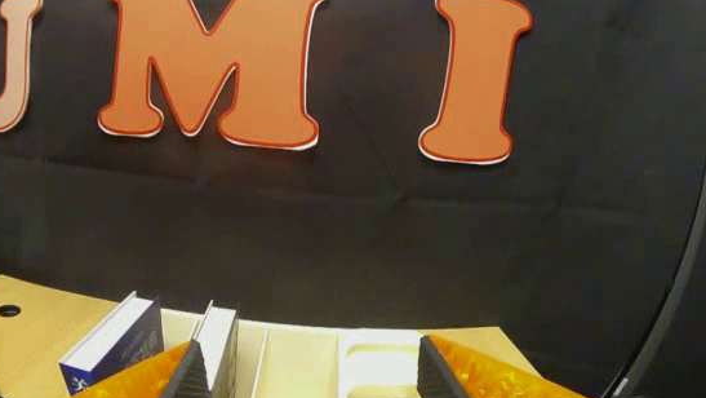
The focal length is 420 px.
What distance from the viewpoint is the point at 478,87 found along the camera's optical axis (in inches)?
24.03

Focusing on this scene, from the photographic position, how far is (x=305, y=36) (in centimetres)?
57.4

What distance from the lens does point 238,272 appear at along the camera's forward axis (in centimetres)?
70.3

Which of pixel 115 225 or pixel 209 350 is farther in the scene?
pixel 115 225

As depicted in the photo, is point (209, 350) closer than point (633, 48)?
Yes

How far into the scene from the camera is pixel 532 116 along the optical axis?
2.074ft

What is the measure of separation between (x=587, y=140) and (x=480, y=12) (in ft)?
1.019

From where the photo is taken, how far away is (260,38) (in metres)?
0.572

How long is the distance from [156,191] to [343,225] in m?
0.326

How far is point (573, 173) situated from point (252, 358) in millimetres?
612

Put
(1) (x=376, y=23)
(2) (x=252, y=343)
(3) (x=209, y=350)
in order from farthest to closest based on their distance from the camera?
(1) (x=376, y=23)
(2) (x=252, y=343)
(3) (x=209, y=350)

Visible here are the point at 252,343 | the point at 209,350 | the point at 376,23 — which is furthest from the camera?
the point at 376,23

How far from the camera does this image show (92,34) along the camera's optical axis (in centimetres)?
55.9

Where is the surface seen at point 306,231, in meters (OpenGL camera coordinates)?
(-0.076, -0.062, -0.680)

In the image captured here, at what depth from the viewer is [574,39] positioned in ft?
1.938

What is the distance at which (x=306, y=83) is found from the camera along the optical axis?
60.0 cm

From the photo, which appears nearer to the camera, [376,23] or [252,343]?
[252,343]

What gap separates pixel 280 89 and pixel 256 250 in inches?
12.02

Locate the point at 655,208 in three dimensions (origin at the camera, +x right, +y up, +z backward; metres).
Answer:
(0.627, -0.033, -0.689)

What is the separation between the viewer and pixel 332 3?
1.846ft

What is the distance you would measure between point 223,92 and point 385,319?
53.5 cm

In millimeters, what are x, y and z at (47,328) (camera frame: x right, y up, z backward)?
(-546, -284, -574)

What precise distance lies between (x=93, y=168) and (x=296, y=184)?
1.221 ft
